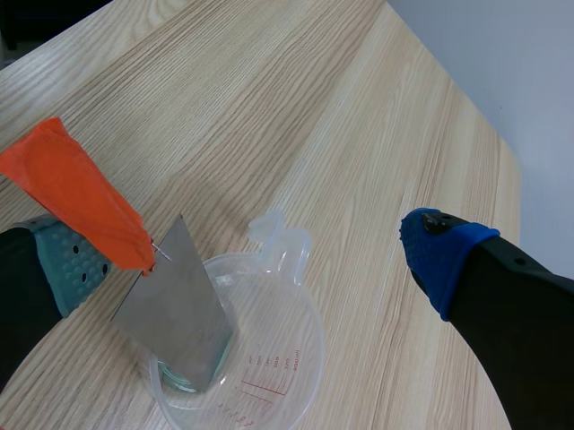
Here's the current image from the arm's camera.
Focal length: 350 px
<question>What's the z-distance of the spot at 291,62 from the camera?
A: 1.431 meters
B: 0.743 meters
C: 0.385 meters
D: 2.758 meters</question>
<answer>C</answer>
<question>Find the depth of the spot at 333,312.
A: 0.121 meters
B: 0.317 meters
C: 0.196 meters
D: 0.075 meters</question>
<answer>B</answer>
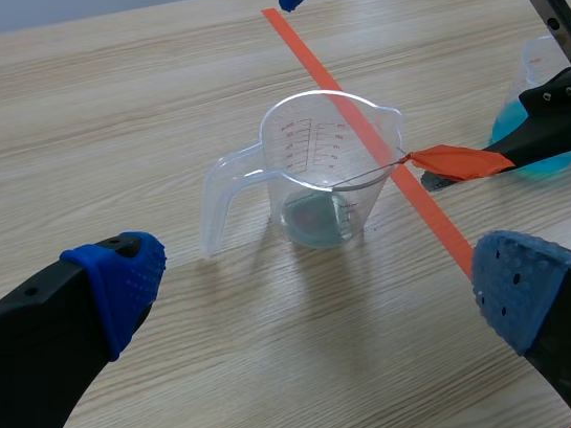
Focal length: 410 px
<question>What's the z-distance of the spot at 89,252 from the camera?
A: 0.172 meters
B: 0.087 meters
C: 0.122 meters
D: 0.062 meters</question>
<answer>B</answer>
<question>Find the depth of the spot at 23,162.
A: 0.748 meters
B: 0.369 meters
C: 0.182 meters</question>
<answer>B</answer>
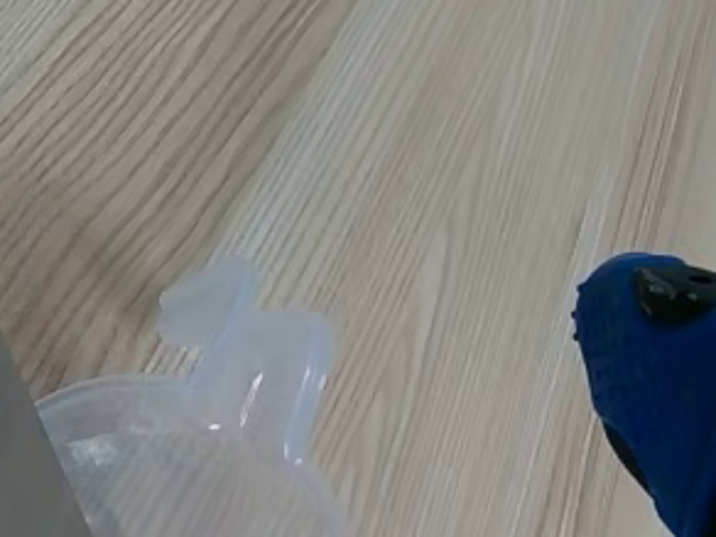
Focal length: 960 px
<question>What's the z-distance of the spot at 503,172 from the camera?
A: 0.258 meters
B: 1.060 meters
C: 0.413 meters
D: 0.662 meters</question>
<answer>C</answer>
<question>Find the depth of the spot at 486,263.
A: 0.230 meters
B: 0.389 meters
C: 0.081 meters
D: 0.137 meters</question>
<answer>B</answer>
